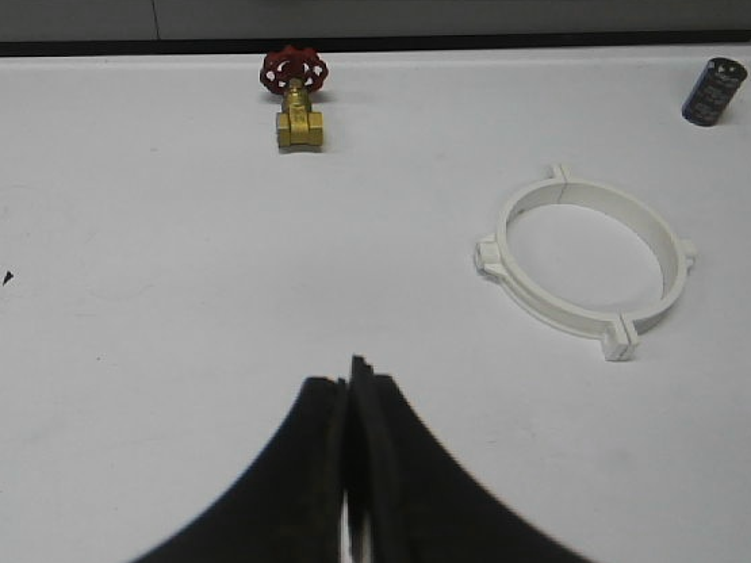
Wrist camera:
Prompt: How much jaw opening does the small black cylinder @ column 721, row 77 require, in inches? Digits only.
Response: 1.1

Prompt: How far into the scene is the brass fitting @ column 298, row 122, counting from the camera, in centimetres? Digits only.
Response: 48.2

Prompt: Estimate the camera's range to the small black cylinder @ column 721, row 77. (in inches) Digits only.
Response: 20.1

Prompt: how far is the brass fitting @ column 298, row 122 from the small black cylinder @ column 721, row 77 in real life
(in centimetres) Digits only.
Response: 32.5

